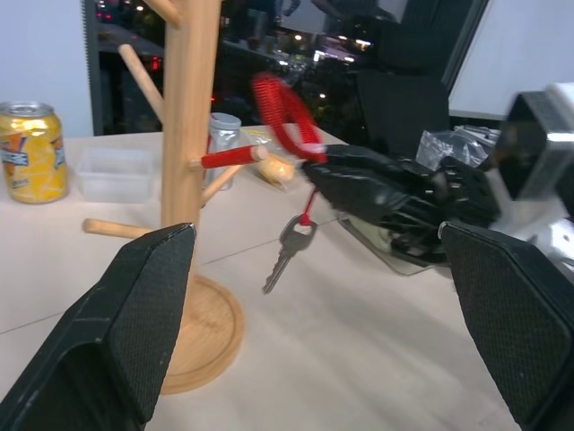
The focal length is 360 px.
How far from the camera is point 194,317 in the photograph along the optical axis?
34.2cm

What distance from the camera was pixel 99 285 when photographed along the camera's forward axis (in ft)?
0.22

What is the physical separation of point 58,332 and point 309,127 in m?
0.14

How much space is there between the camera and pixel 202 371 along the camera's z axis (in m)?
0.30

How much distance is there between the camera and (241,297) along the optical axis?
38.9 cm

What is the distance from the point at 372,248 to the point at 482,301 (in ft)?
1.48

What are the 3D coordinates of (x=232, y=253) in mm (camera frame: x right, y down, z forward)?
(-69, 47, 450)

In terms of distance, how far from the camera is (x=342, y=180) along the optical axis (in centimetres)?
17.3

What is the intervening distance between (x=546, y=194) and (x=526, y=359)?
12.7 cm

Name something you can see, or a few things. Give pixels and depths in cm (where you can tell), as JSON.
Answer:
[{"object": "single silver key", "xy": [289, 251]}, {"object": "yellow can", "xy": [30, 151], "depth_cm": 42.5}]

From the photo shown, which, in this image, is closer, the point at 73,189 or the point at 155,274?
the point at 155,274

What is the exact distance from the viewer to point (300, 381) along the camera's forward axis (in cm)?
31.5

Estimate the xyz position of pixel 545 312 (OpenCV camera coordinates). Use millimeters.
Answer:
(45, 17, 61)

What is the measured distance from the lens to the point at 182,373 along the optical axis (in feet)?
0.97

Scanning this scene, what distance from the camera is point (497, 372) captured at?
73mm

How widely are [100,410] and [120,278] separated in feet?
0.07

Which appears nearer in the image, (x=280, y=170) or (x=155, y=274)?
(x=155, y=274)

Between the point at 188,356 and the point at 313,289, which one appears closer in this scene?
the point at 188,356
